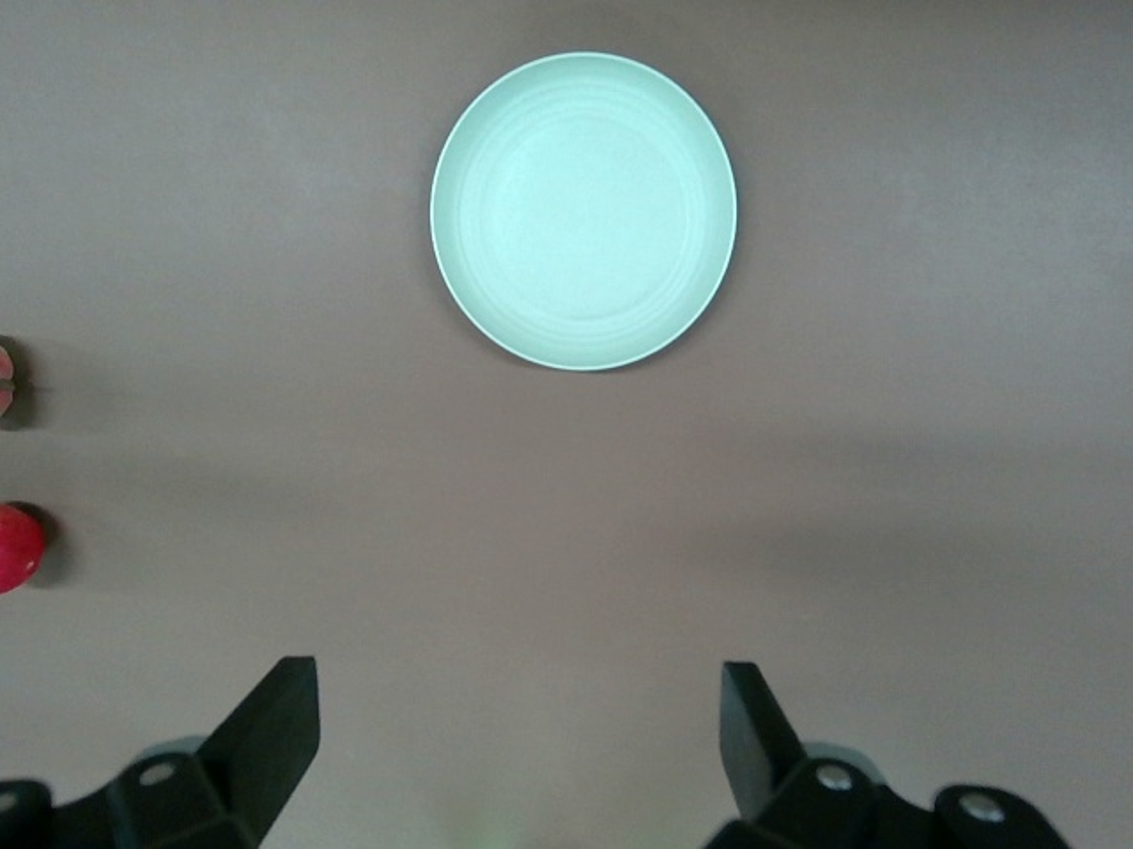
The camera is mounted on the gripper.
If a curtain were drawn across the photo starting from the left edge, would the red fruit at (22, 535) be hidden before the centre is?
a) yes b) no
a

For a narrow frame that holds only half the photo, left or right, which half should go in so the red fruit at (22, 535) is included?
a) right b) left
b

